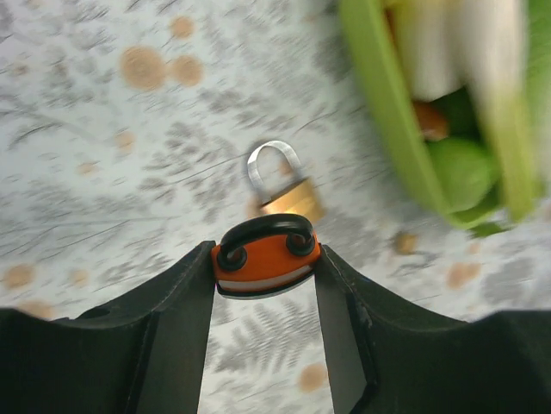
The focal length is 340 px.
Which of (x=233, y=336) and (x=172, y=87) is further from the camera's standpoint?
(x=233, y=336)

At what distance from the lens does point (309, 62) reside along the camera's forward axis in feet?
1.234

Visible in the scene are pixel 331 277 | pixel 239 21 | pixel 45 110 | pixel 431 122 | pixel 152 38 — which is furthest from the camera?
pixel 431 122

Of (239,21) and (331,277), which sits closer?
(331,277)

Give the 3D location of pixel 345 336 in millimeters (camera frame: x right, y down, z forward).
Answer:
(20, 33, 89)

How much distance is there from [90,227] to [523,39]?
42.2cm

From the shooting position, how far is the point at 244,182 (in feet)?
1.185

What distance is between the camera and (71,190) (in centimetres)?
29.3

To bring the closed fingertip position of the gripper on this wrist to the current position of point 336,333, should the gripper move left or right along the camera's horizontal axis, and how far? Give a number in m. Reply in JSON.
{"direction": "right", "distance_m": 0.022}

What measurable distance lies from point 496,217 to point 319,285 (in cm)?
56.6

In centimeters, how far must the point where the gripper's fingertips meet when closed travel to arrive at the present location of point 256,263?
1.2

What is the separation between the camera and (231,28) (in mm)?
334

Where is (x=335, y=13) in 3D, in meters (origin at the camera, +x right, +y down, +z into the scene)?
(0.076, -0.224, 0.381)

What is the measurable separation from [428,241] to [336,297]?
1.494 ft

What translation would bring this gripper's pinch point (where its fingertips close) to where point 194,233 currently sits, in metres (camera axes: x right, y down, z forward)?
(-0.075, 0.006, 0.196)

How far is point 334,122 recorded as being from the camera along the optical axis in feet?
1.314

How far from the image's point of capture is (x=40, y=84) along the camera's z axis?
274 millimetres

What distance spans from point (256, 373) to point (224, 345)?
0.195 feet

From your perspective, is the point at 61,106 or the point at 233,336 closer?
the point at 61,106

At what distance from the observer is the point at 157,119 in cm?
31.6

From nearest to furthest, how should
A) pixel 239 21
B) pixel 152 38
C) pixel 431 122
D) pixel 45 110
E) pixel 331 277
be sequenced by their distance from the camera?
pixel 331 277 < pixel 45 110 < pixel 152 38 < pixel 239 21 < pixel 431 122

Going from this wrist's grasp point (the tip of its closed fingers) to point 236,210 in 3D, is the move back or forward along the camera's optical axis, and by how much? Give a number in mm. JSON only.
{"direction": "forward", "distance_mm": 213}

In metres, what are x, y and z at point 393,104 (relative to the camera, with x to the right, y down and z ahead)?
(0.130, -0.110, 0.350)

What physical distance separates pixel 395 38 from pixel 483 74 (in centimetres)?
9.7

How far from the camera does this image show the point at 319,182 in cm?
40.3

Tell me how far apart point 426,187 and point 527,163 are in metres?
0.122

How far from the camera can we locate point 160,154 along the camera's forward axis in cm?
32.1
